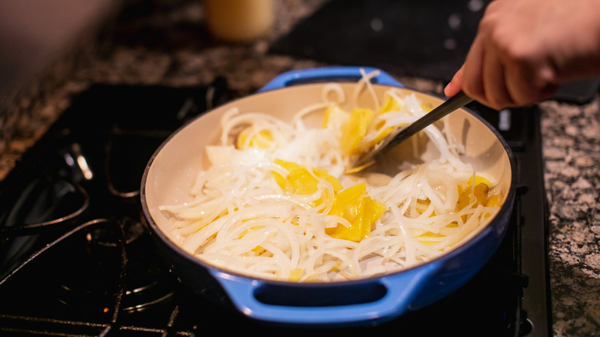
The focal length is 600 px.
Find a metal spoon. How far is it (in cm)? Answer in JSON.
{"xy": [409, 130], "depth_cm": 48.9}
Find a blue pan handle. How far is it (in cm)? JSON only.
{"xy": [329, 314], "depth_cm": 35.8}
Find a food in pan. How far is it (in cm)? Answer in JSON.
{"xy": [325, 203], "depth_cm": 47.7}
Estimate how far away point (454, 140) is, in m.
0.529
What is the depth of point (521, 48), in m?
0.341
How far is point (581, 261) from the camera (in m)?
0.474
